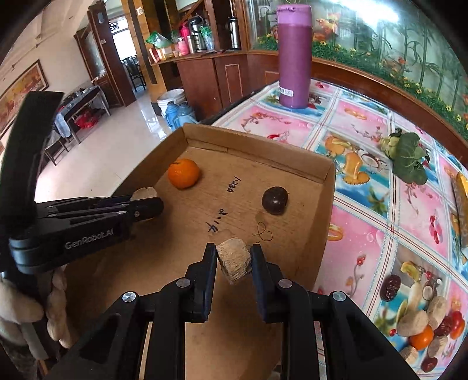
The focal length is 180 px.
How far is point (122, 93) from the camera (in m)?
2.467
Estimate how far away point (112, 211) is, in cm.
10.5
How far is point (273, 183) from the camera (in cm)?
19.5
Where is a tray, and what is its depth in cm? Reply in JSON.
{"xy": [257, 143], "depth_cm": 19.2}
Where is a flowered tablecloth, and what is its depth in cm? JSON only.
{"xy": [366, 205], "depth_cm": 16.8}
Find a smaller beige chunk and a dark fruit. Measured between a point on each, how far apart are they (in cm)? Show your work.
Smaller beige chunk: at (234, 260), depth ≈ 11.0 cm
Dark fruit: at (274, 200), depth ≈ 16.3 cm
Offset across the image ≈ 5.4 cm
Depth offset = 16.3 - 11.0 = 5.3 cm
Distance = sqrt(offset across the image^2 + depth offset^2) = sqrt(5.4^2 + 5.3^2) = 7.6 cm
